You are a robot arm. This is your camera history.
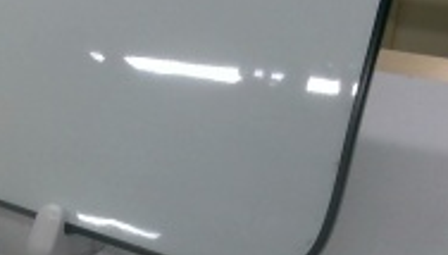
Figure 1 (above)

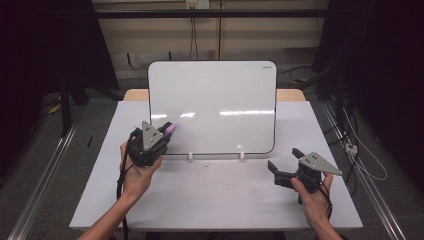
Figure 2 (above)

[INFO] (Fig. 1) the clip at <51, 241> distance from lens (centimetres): 20
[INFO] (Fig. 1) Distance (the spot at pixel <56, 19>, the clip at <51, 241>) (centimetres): 10
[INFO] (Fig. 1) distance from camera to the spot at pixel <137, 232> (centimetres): 19
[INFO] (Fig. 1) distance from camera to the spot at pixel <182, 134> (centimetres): 20
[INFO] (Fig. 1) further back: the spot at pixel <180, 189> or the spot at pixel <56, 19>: spot at pixel <56, 19>
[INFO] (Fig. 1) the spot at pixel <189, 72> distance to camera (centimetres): 20
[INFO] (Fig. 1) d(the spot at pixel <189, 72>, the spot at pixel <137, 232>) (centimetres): 6
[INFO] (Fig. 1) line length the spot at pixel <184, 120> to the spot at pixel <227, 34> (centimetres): 4
